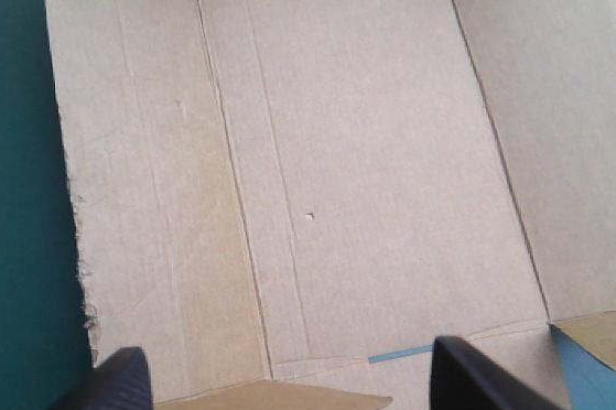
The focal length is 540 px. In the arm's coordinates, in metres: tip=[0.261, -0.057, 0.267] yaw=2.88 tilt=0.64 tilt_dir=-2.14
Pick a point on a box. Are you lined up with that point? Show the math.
Box: at (355, 165)
Going straight down, the gripper lands at: (217, 379)
Offset right in the image ≈ 0.091 m
Offset up in the image ≈ 0.130 m
Image right, in the arm's axes = (cos(yaw), sin(yaw)) = (cos(2.88), sin(2.88)) = (-0.966, 0.259)
Image up, in the arm's axes = (-sin(yaw), cos(yaw)) = (-0.259, -0.966)
Move = offset right * image right + offset up * image up = 0.091 * (-0.966, 0.259) + 0.130 * (-0.259, -0.966) = (-0.122, -0.102) m
Target = tip + move = (0.261, -0.057) + (-0.122, -0.102) = (0.139, -0.159) m
Distance to move = sqrt((-0.122)^2 + (-0.102)^2) = 0.159 m
Lined up (within 0.02 m)? 0.159 >= 0.02, so no
